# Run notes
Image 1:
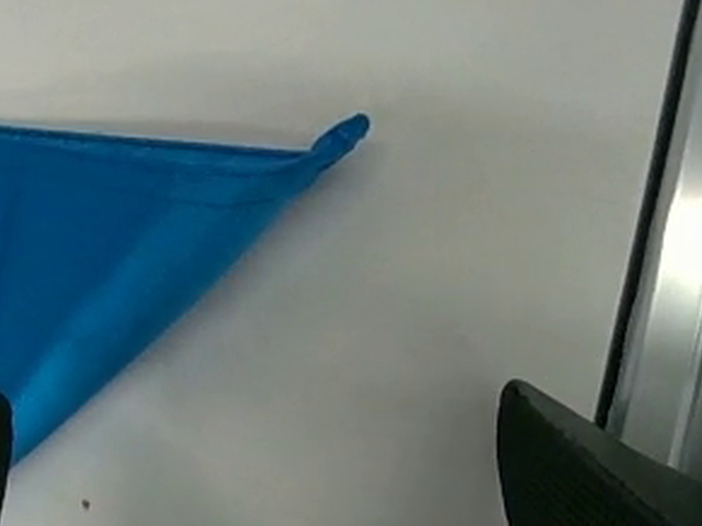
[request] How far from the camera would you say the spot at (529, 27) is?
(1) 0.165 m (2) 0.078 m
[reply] (1)
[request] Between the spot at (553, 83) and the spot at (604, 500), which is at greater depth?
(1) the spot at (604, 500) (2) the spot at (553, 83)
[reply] (2)
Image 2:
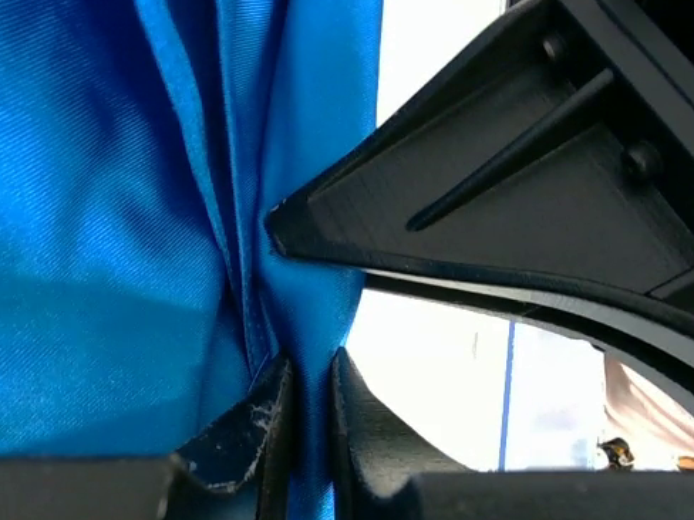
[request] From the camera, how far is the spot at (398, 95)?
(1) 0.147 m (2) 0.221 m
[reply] (2)
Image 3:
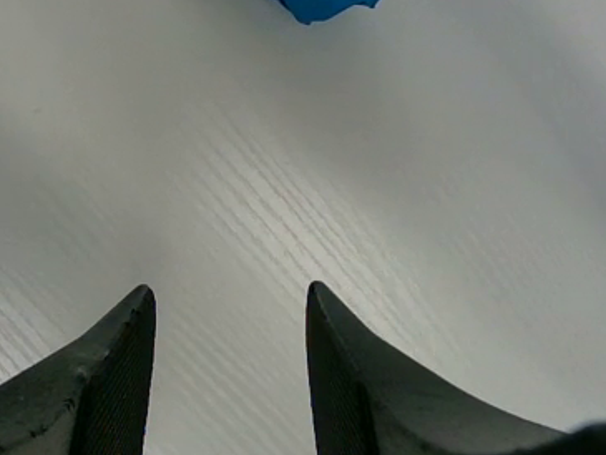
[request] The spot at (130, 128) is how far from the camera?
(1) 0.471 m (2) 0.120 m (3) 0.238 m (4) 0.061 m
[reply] (3)
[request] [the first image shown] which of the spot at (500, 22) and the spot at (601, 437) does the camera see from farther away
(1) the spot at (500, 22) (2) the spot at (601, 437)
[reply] (1)
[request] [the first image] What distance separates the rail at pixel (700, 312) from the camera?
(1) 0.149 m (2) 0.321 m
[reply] (1)
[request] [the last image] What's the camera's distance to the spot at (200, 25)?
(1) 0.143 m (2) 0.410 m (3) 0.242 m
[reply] (3)
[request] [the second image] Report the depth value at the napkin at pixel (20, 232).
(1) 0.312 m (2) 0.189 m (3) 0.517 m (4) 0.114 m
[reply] (4)
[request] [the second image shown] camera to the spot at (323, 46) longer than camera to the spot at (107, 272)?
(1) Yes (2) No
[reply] (1)
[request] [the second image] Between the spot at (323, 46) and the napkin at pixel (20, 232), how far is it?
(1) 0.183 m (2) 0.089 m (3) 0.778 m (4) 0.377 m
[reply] (2)
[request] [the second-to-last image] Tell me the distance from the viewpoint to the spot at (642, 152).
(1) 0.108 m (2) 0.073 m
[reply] (1)
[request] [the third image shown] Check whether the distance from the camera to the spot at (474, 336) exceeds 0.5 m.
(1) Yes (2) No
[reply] (2)
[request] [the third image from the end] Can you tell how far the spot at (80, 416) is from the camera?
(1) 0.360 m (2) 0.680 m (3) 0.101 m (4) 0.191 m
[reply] (4)
